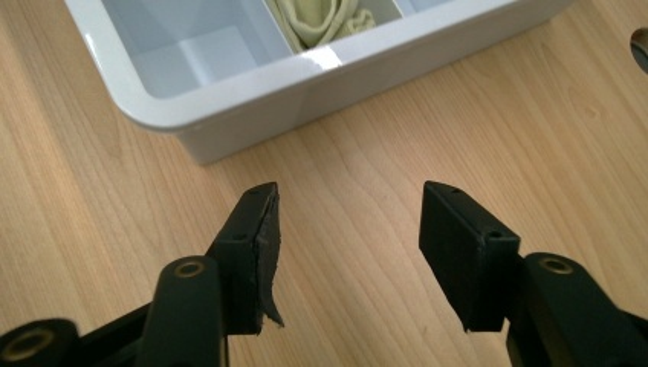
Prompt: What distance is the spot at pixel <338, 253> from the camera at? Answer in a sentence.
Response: The spot at pixel <338, 253> appears at a camera distance of 18.1cm.

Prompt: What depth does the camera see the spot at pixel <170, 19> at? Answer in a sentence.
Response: Seen from the camera, the spot at pixel <170, 19> lies at a depth of 17.0cm.

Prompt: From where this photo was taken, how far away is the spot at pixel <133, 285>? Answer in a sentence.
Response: Seen from the camera, the spot at pixel <133, 285> lies at a depth of 15.7cm.

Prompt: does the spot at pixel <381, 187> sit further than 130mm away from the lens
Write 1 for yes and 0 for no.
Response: 1

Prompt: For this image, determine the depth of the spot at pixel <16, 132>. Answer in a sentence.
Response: Looking through the camera, the spot at pixel <16, 132> is about 16.2cm away.

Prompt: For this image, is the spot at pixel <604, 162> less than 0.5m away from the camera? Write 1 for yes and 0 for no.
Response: 1

